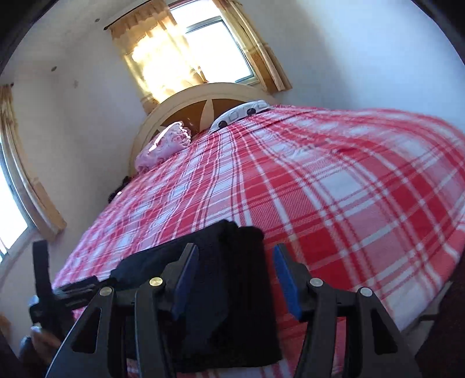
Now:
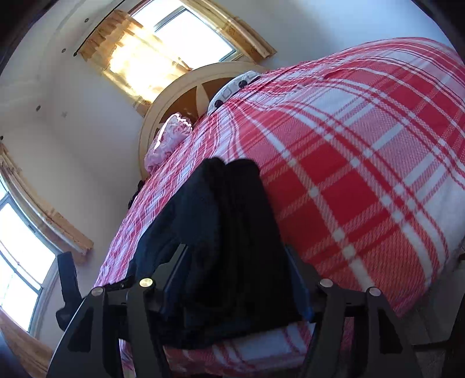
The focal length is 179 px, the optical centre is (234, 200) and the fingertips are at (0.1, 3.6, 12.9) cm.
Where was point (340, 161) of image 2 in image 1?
[332, 248]
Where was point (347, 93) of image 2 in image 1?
[355, 181]
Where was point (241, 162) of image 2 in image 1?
[252, 230]
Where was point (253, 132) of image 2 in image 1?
[259, 187]
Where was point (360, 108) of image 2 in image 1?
[362, 201]
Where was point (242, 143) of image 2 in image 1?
[247, 195]
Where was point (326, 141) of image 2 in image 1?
[325, 226]
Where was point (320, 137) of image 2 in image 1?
[321, 221]
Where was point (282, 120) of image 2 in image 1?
[290, 187]
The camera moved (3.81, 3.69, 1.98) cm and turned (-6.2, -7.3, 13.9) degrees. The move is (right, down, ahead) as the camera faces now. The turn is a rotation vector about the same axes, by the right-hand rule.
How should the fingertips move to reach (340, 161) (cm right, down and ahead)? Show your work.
Same point in image 1: (332, 248)
Lens distortion: too large to triangulate
Depth by eye ≈ 12.5 cm
Right of the camera ≈ 8.7 cm
Down from the camera ≈ -3.2 cm
From the fingertips = (right, down, depth) − fingertips = (8.7, -3.2, 12.5) − (0.1, 3.6, 12.9) = (8.6, -6.8, -0.4) cm
Would closing now pinch that exact spot? no
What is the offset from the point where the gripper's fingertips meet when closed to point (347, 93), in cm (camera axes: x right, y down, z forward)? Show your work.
Same point in image 1: (355, 181)
Lens distortion: too large to triangulate
Depth by eye ≈ 14.6 cm
Right of the camera ≈ 12.9 cm
Down from the camera ≈ -12.1 cm
From the fingertips = (right, down, depth) − fingertips = (12.9, -12.1, 14.6) − (0.1, 3.6, 12.9) = (12.8, -15.7, 1.7) cm
Would closing now pinch that exact spot? no
